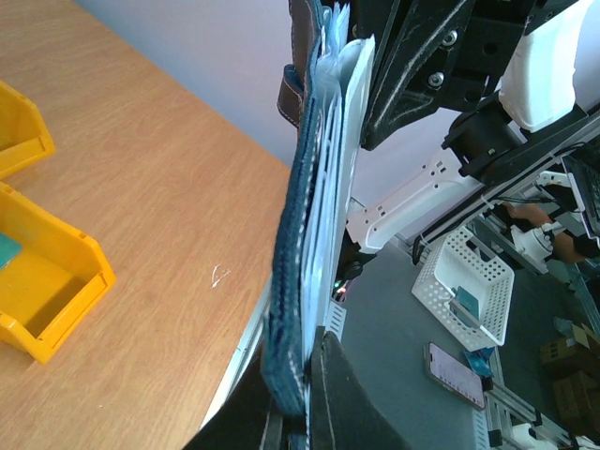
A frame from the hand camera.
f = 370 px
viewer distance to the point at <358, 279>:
30in
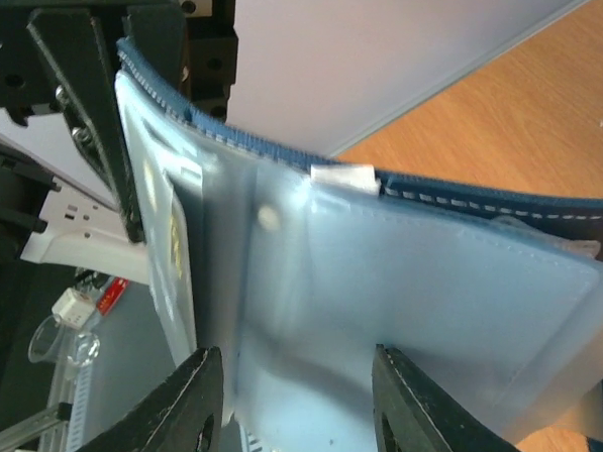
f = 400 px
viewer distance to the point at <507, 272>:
3in
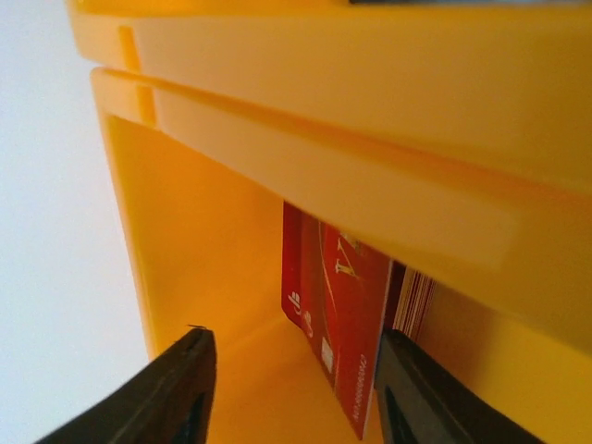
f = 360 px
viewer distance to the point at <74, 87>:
8in
